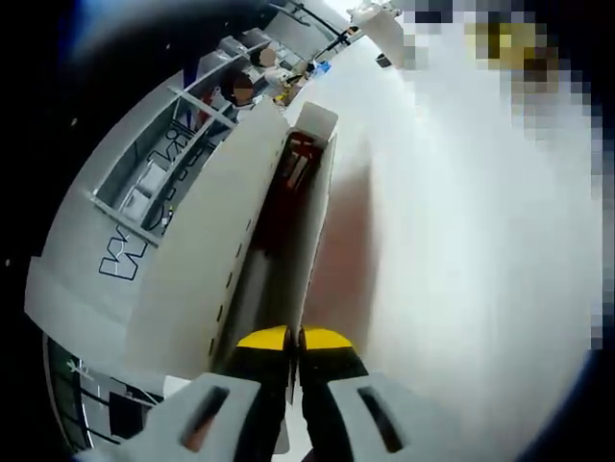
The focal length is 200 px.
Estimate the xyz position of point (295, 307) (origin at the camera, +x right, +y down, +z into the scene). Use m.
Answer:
(-0.003, 0.044, 0.116)

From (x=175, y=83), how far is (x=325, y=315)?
12.455 feet

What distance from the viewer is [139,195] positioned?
1.392m

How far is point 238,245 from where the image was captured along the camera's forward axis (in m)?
0.126

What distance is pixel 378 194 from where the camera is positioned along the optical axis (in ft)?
0.615

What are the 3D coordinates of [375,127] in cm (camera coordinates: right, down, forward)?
(10.8, -15.3, 24.9)

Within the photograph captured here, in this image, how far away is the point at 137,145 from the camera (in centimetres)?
146.6

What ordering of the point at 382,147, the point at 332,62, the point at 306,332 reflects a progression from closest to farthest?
the point at 306,332
the point at 382,147
the point at 332,62

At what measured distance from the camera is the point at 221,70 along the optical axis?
2.109 metres

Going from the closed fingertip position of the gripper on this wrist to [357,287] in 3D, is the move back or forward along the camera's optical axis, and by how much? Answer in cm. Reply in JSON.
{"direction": "forward", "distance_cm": 3.2}

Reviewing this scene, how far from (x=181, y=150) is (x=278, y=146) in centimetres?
273.6

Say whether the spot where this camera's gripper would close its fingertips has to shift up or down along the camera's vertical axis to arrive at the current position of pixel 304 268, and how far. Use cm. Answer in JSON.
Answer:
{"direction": "up", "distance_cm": 2.8}

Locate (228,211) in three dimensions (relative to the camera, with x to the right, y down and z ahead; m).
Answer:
(-0.045, -0.014, 0.122)

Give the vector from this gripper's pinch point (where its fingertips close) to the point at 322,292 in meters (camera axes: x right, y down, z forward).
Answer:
(0.023, 0.004, 0.059)

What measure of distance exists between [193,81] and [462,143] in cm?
389.5

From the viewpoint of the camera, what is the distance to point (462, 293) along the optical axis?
8.9cm

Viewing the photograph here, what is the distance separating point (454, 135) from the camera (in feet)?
0.448

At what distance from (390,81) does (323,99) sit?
0.325 meters

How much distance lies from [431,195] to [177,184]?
2.622m

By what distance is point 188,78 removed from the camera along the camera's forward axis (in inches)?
90.26

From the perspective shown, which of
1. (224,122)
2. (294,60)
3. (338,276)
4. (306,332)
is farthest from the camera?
(294,60)

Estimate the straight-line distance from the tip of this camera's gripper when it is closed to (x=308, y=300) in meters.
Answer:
0.069

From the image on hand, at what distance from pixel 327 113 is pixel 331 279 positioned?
0.576 ft

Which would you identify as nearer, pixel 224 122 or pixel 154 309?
pixel 154 309

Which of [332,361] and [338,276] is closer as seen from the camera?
[332,361]

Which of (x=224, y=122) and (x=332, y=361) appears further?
(x=224, y=122)

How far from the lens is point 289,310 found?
0.395 ft
